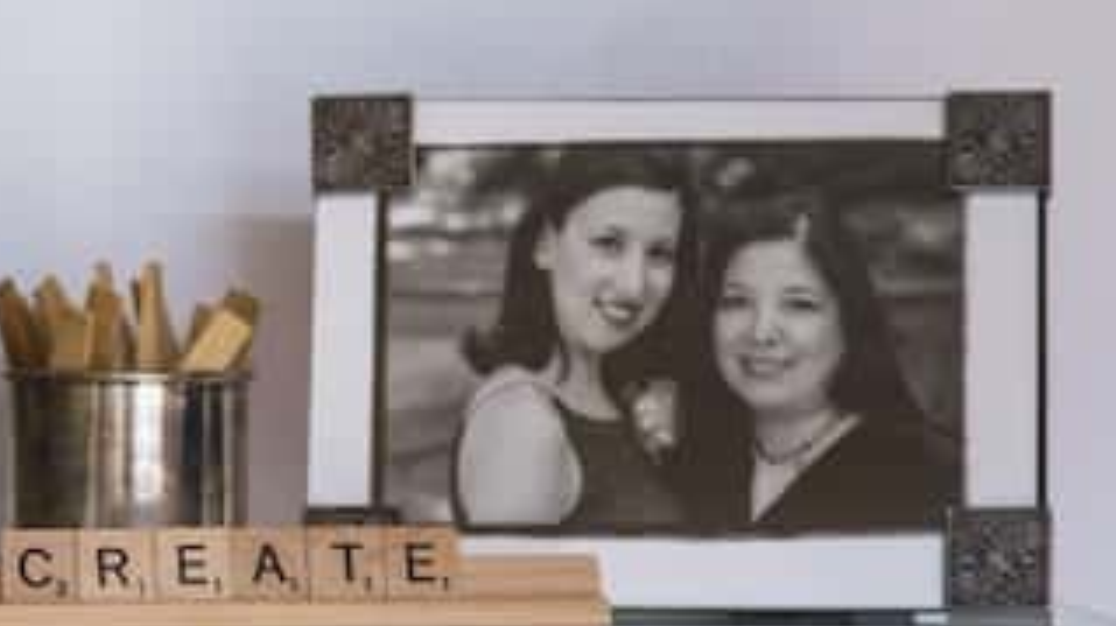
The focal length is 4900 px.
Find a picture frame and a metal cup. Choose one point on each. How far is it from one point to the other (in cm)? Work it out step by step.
Picture frame: at (708, 337), depth ~ 132.2 cm
Metal cup: at (127, 449), depth ~ 128.8 cm
Gap in the image plane ~ 16.1 cm
Depth gap = 132.2 - 128.8 = 3.4 cm
Distance = sqrt(gap in the image plane**2 + depth gap**2) = sqrt(16.1**2 + 3.4**2) = 16.5 cm
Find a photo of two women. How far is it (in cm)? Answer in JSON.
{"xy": [676, 340], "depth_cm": 132.2}
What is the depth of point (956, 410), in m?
1.313
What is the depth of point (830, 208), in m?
1.316
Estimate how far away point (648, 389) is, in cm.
132.0
